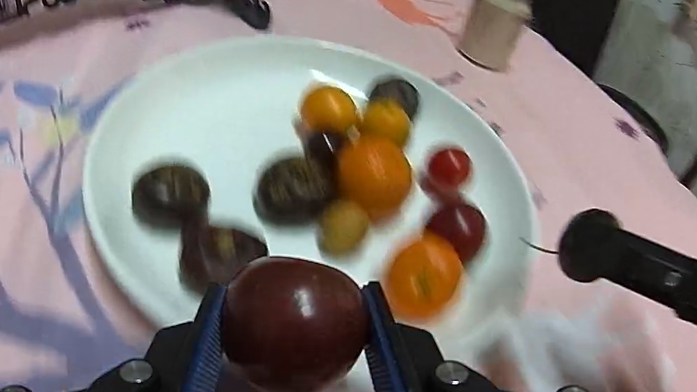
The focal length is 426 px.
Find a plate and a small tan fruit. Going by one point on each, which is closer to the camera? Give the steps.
Plate: pixel (167, 104), depth ≈ 26.3 cm
Small tan fruit: pixel (343, 226), depth ≈ 20.4 cm
Depths: 20.4 < 26.3
Closer to the camera: small tan fruit
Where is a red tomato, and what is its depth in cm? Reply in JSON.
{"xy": [450, 166], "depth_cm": 24.3}
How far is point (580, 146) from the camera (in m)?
0.34
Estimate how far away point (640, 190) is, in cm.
30.2
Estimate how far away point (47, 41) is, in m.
0.35
